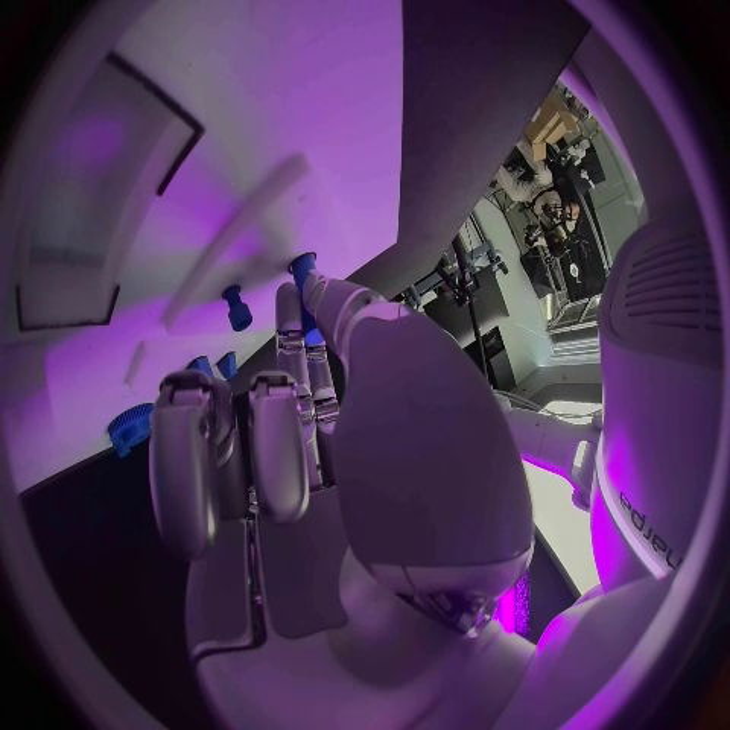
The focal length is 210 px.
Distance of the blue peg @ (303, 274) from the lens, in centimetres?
roughly 12.1 cm
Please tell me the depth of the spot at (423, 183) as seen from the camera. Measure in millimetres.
roughly 141 mm
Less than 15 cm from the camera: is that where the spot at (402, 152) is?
yes
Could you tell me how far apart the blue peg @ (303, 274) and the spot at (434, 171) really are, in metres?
roughly 0.125 m
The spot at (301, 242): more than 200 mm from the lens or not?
no
